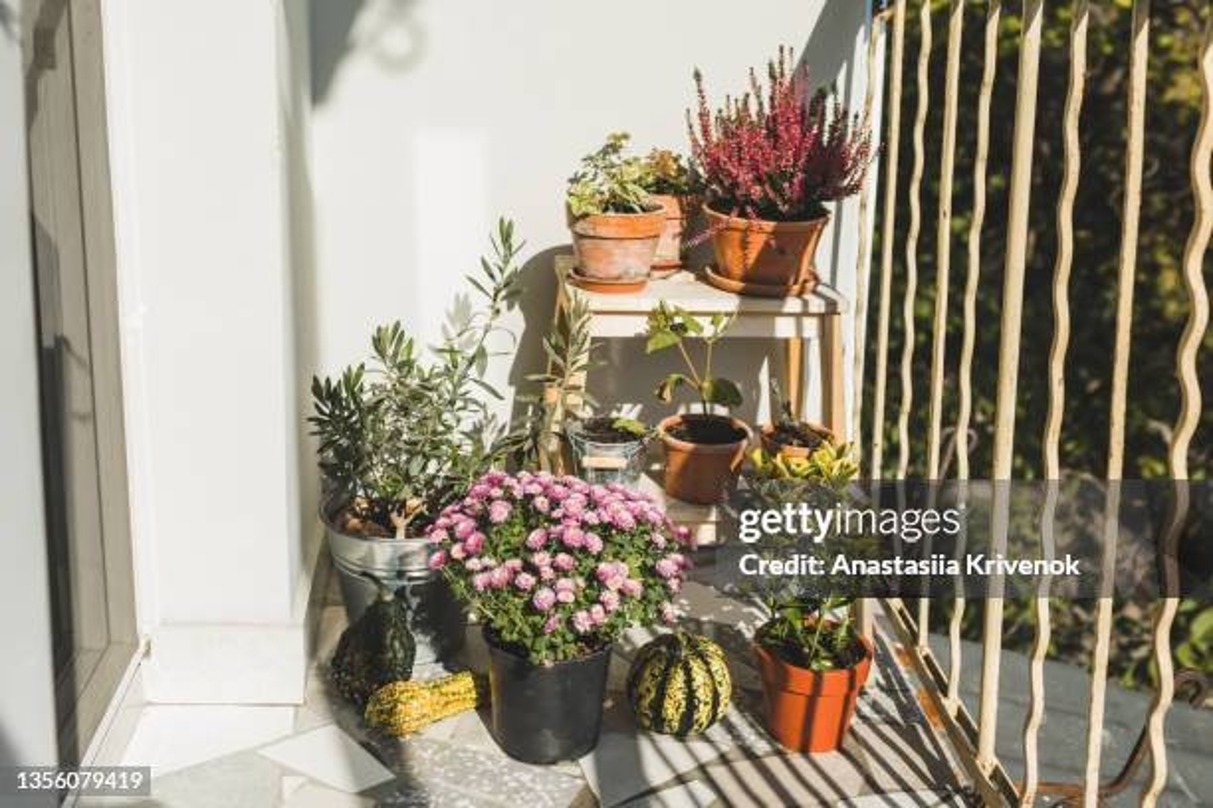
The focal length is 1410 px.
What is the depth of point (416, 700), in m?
2.803
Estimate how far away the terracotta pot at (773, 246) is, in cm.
306.6
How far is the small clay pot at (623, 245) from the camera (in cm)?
307.4
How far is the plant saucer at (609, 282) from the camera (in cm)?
309.8
